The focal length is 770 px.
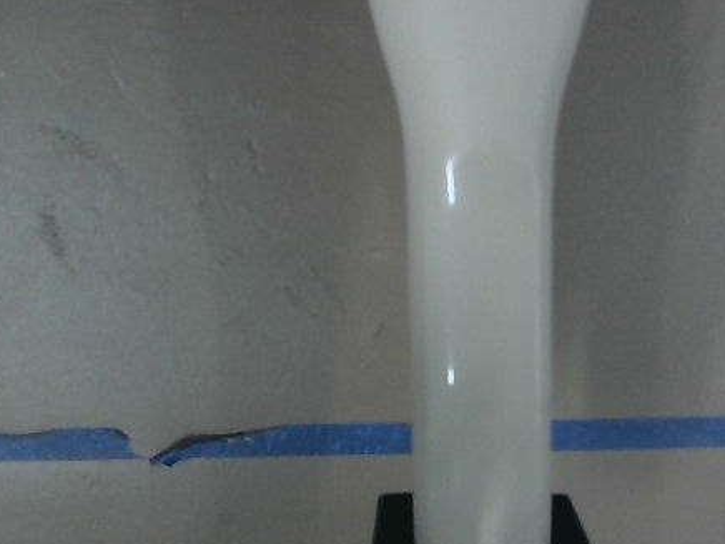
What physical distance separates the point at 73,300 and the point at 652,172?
139 millimetres

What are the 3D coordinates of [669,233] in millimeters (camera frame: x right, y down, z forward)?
(72, -9, 176)

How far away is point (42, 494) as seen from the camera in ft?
0.702

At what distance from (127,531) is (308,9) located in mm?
148

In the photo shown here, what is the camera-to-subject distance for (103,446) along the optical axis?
0.678 feet

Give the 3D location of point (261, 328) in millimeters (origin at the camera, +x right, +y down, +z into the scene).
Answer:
(-24, 14, 191)

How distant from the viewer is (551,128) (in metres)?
0.118

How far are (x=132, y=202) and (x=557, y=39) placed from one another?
10.6cm

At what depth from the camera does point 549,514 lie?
0.424ft

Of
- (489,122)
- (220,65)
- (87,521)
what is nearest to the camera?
(489,122)

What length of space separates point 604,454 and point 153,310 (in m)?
0.122

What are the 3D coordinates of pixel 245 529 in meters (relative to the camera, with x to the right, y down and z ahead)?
(-0.032, 0.071, 0.217)

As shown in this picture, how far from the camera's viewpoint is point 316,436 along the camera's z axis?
20.3cm

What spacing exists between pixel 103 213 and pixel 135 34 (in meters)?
0.042

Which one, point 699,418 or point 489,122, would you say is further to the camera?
point 699,418

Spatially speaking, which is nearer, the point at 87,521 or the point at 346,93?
the point at 346,93

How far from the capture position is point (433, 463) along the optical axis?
0.125 m

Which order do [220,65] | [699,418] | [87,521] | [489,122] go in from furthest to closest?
[87,521] > [699,418] > [220,65] > [489,122]

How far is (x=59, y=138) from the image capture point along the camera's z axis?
0.569 feet

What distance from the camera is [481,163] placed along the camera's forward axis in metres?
0.116

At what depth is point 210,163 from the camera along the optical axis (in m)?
0.174

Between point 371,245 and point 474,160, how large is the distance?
0.067m
